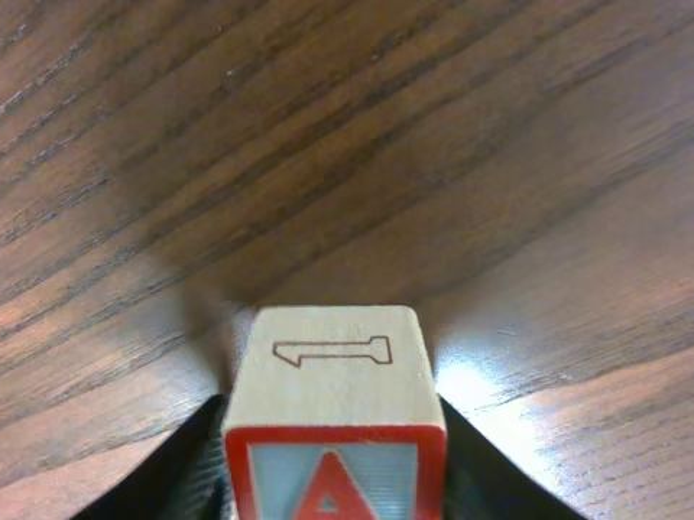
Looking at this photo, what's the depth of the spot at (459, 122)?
7.5 cm
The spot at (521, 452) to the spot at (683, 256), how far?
5.1 cm
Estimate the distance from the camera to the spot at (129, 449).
10.3 cm
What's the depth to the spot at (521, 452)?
10.5 cm
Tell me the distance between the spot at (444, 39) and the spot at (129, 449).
10.4 cm
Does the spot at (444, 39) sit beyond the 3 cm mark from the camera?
Yes
